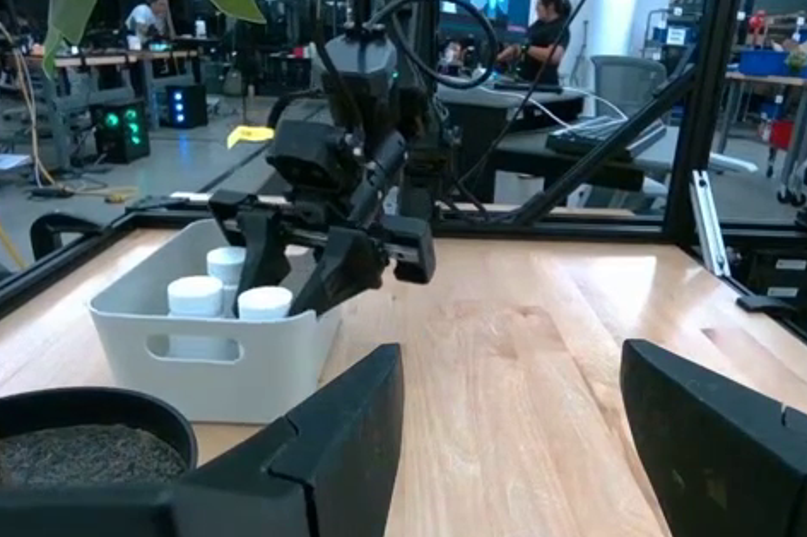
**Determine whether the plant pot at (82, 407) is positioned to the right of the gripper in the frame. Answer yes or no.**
No

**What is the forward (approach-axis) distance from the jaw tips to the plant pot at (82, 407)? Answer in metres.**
About 0.114 m along the axis.

